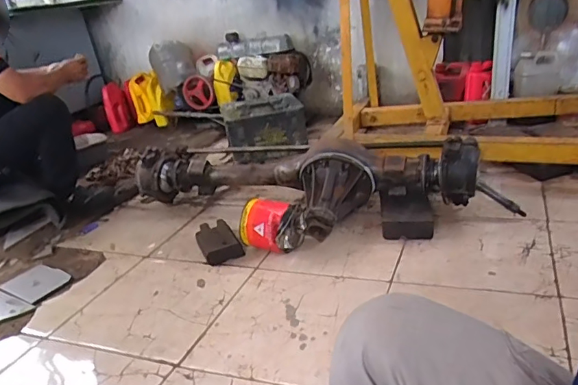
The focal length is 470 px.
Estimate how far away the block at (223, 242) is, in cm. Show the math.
Edges: (204, 222), (220, 264)
Actual span ≈ 14.4 cm
Apparent span = sqrt((220 - 204)^2 + (264 - 222)^2) = 45 px
Distance = focal length * actual span / apparent span = 470 * 14.4 / 45 = 150.4 cm
